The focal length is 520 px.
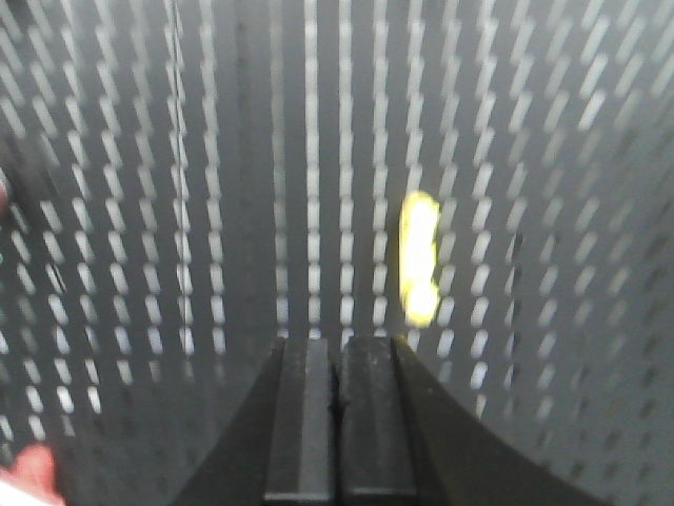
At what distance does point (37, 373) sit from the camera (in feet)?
0.879

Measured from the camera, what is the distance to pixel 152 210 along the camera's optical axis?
0.841ft

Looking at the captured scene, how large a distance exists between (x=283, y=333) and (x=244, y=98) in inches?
4.59

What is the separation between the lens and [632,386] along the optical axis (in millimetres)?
253

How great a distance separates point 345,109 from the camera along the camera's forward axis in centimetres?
24.8

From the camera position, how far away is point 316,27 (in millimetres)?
246

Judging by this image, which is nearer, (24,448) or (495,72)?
(495,72)

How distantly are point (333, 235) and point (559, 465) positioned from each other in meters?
0.159

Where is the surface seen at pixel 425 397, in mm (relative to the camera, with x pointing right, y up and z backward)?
(15, -27, -87)

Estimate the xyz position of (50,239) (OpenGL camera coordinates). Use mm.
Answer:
(-141, -2, -260)

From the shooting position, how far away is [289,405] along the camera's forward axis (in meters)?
0.087

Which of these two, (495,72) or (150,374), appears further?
(150,374)

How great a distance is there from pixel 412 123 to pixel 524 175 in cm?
5.8

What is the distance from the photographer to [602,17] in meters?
0.239

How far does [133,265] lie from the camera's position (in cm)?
25.9

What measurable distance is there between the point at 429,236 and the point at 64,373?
196 millimetres

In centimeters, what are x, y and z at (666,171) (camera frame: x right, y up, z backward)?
(15.3, 3.0, -24.4)

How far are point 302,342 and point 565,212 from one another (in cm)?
18.2

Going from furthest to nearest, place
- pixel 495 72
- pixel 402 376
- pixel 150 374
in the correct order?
pixel 150 374 > pixel 495 72 > pixel 402 376

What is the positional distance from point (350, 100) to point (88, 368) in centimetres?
18.7

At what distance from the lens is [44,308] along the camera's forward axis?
10.40 inches

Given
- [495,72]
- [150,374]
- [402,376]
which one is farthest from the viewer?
[150,374]
